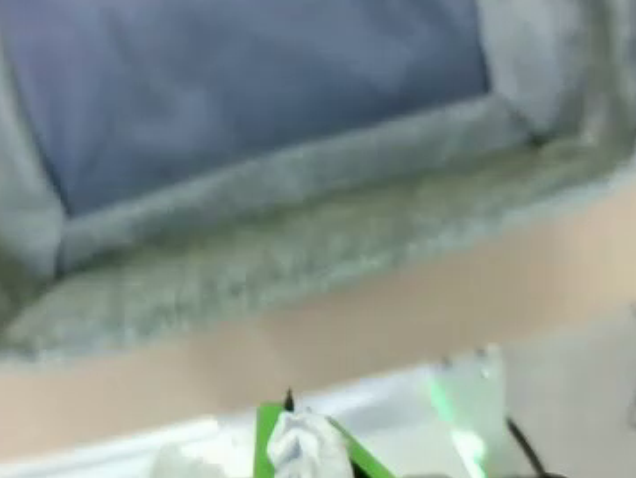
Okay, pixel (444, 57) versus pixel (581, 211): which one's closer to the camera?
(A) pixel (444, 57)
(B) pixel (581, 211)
A
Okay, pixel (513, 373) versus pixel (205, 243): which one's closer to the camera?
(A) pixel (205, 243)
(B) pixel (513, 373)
A
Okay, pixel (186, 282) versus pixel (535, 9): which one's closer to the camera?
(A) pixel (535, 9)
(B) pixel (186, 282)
B
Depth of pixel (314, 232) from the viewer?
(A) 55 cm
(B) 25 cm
B
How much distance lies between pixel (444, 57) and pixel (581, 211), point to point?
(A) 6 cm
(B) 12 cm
B
